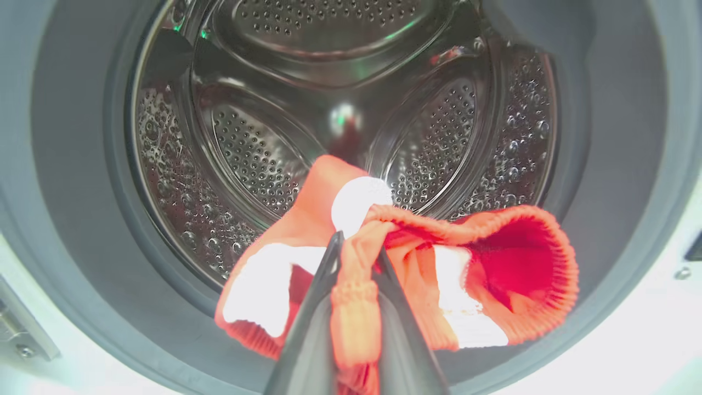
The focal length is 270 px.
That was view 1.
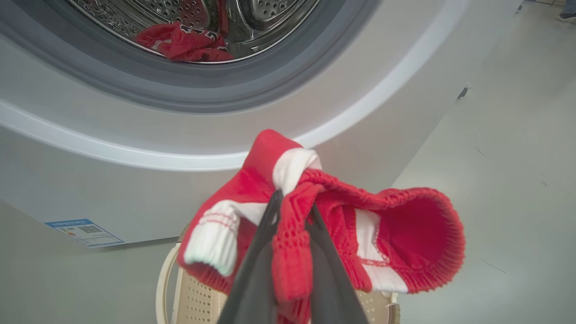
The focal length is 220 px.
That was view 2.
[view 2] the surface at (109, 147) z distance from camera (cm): 24
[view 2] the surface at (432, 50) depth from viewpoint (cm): 21
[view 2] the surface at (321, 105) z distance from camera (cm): 26
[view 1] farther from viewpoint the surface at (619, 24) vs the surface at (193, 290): surface at (193, 290)
